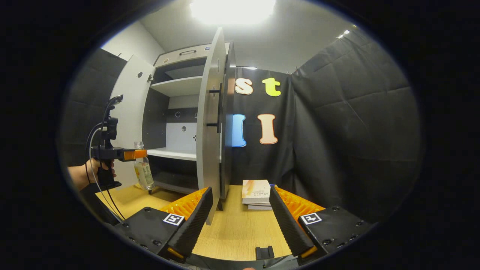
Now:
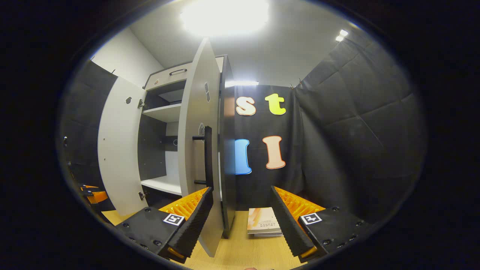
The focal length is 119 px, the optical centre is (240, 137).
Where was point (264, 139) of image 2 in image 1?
[259, 116]
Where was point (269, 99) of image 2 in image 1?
[266, 82]
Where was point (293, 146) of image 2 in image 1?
[286, 125]
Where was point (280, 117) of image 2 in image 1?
[275, 99]
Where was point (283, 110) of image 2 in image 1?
[278, 92]
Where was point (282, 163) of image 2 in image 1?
[275, 140]
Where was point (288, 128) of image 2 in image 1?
[282, 109]
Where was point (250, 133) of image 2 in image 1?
[247, 110]
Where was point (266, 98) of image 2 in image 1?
[263, 81]
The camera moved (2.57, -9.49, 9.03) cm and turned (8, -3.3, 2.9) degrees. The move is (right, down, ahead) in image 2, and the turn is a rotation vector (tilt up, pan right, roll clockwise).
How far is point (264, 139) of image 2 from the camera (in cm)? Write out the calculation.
Match in image 1: (259, 116)
Lens distortion: small
With the camera's turn undone = (259, 116) rotated by (-8, 3.3, -2.9) degrees = (265, 132)
Parallax in y = 132 - 139 = -7 px, too small to triangulate
Depth ≈ 98.0 cm
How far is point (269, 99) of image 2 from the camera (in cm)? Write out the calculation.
Match in image 1: (266, 82)
Lens distortion: too large to triangulate
Depth ≈ 110.3 cm
